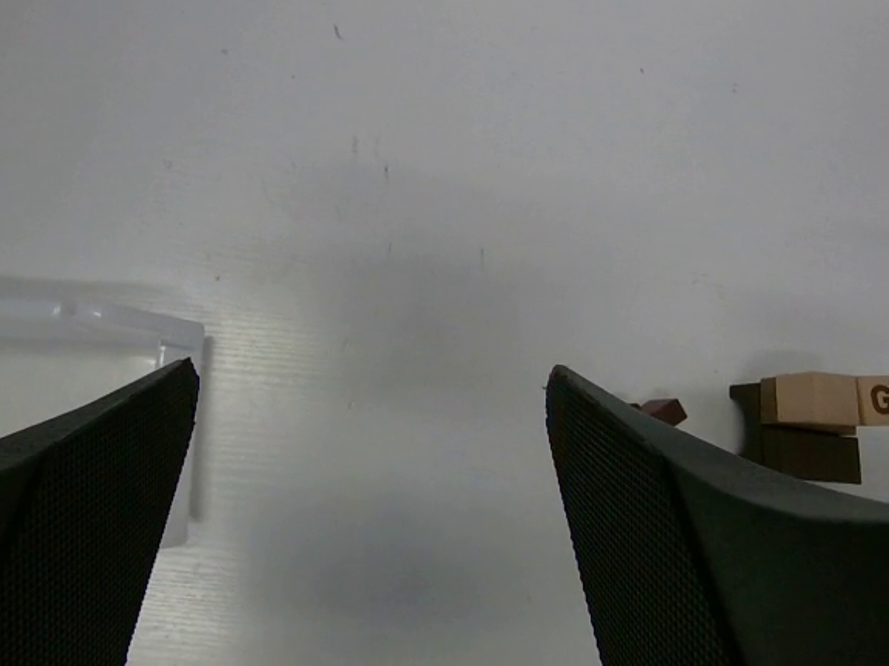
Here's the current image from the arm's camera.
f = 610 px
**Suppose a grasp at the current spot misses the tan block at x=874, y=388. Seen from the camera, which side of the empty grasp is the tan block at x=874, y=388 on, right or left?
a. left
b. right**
b. right

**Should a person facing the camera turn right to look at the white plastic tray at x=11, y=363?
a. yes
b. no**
a. yes

